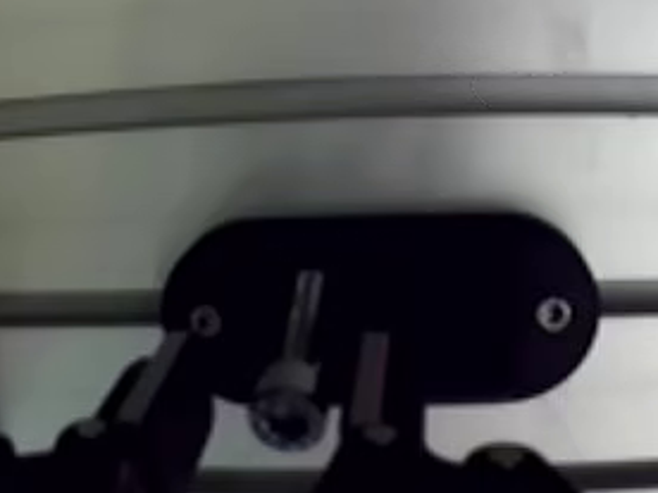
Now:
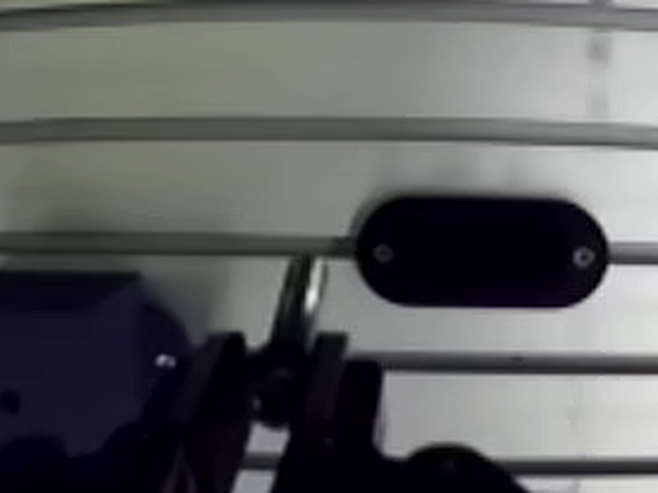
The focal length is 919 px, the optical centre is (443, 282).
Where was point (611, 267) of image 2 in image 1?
[602, 325]
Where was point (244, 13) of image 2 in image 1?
out of view
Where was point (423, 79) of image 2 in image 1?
[255, 16]
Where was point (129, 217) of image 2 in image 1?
out of view
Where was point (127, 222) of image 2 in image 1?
out of view
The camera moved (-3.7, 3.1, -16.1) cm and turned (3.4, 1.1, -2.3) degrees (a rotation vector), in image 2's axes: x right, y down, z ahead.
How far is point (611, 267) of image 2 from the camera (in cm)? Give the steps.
Match in image 1: (602, 325)
Lens distortion: small
With the camera's turn undone = (602, 325) rotated by (-3.4, -1.1, 2.3) degrees = (582, 386)
Disparity in y = 386 - 267 = 119 px
Pixels from centre = 386 - 282 = 104 px
Depth = (focal length * move down - pixels from centre * move ahead) / disparity = (919 * 3.1 - 104 * (-16.1)) / 119 = (2848.9 - (-1674.4)) / 119 = 4523.3 / 119 = 38.0 cm
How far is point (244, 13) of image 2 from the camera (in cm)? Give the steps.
Match in image 1: out of view, so can't triangulate
Estimated depth ≈ 36.6 cm
